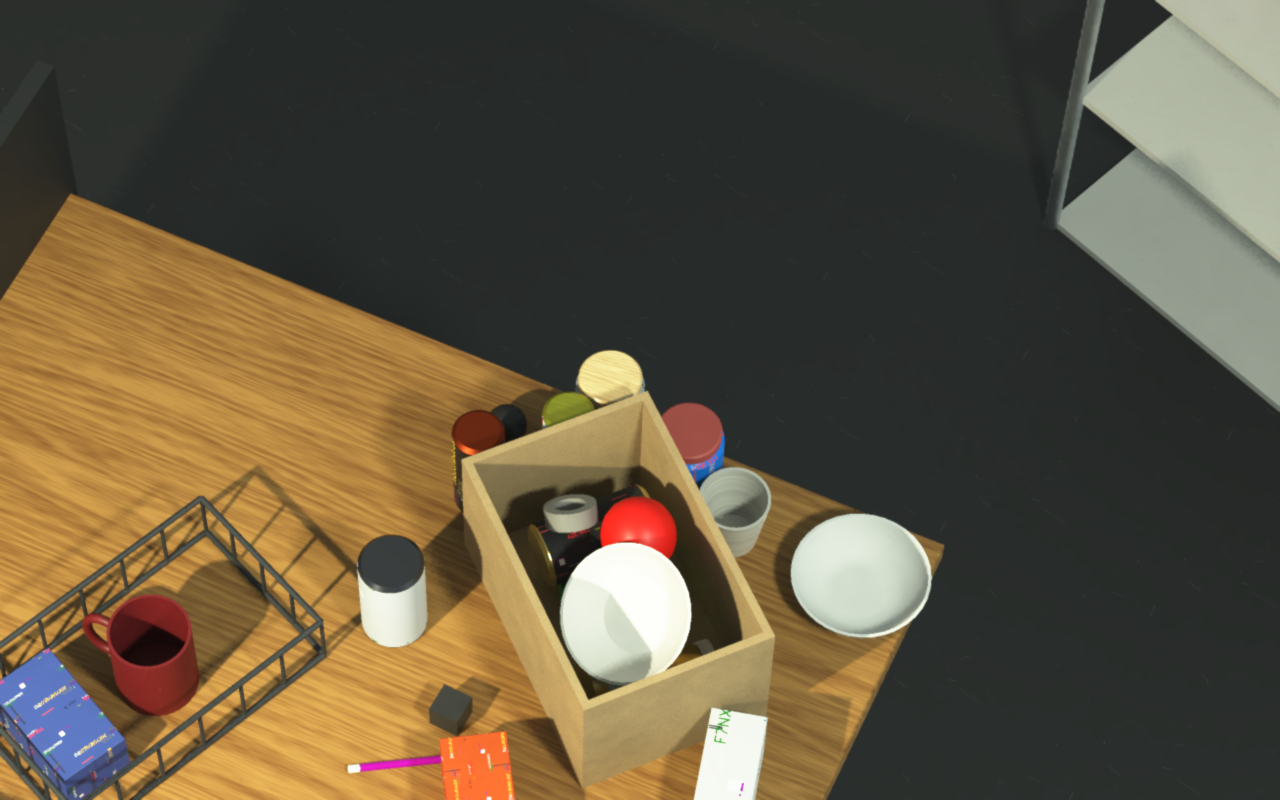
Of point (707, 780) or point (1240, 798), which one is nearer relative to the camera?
point (707, 780)

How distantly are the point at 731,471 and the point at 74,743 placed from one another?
0.71 metres

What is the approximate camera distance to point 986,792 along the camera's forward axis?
4.50 metres

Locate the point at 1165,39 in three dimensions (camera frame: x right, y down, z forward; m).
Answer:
(0.651, -0.446, 4.730)

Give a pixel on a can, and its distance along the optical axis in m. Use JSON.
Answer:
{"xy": [392, 590], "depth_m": 3.732}

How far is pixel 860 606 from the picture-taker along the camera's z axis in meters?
3.87

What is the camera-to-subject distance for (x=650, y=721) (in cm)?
369.6

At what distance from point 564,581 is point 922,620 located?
0.92 m

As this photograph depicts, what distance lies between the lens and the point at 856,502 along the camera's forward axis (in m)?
4.70

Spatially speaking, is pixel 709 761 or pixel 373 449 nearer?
pixel 709 761

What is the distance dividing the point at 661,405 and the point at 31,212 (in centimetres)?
102.1

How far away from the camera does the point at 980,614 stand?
15.179 feet

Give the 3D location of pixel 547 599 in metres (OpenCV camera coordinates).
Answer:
(-0.094, 0.202, 3.863)

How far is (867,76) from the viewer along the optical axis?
5043 millimetres

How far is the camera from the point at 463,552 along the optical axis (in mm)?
3893

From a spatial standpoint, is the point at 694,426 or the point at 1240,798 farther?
the point at 1240,798

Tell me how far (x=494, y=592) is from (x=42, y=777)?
0.49 m

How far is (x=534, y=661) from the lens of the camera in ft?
12.34

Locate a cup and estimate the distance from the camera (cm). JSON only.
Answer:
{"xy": [737, 506], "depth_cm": 390.7}
